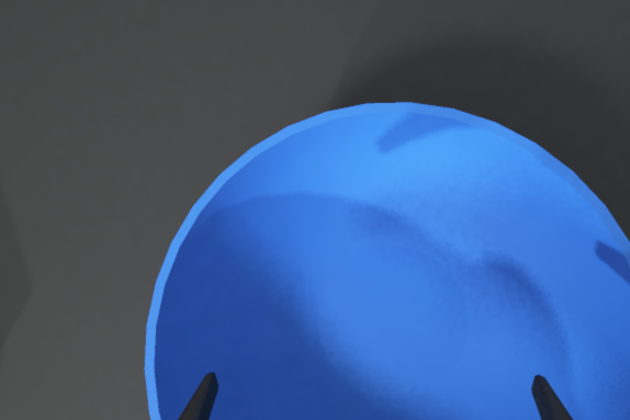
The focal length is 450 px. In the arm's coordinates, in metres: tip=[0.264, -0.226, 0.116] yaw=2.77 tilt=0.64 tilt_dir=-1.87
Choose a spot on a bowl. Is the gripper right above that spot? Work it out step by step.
Bowl: pixel (403, 291)
Spot straight below the gripper: (379, 332)
Error right in the picture ≈ 0.010 m
Error up in the picture ≈ 0.017 m
Picture right, in the arm's axes = (cos(yaw), sin(yaw)) = (cos(2.77), sin(2.77)) = (-0.932, 0.363)
Picture up, in the arm's axes = (-sin(yaw), cos(yaw)) = (-0.363, -0.932)
Move = error right × picture right + error up × picture up = 0.010 × (-0.932, 0.363) + 0.017 × (-0.363, -0.932) = (-0.015, -0.012) m
Goal = tip + move = (0.264, -0.226) + (-0.015, -0.012) = (0.249, -0.238) m
Distance to move = √((-0.015)² + (-0.012)²) = 0.019 m
Lined up (within 0.02 m)? 0.019 < 0.02, so yes
